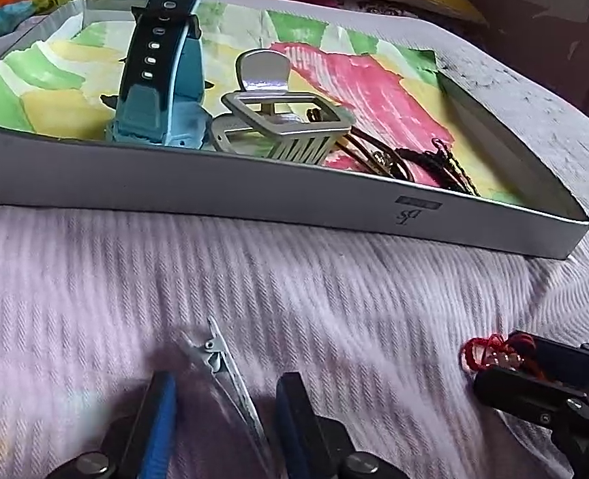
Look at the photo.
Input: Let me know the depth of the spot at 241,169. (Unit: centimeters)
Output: Close to 14.4cm.
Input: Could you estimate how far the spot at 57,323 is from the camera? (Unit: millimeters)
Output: Roughly 103mm.
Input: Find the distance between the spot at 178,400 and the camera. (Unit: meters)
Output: I'd estimate 0.102m.
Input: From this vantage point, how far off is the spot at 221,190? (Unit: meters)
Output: Somewhere near 0.150m.
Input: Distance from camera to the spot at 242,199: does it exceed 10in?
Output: No.
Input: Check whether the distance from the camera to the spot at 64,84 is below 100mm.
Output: No.
